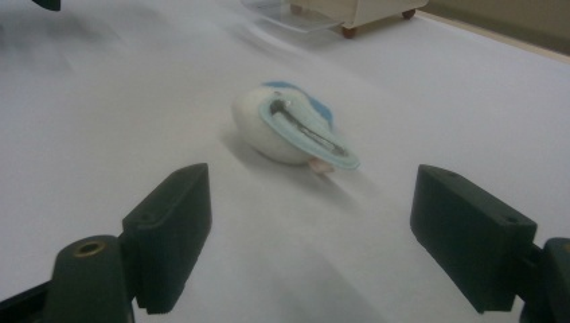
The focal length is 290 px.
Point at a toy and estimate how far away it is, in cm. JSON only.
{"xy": [292, 131], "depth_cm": 16.6}
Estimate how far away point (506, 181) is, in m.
0.188
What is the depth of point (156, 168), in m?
0.183
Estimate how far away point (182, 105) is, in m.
0.230
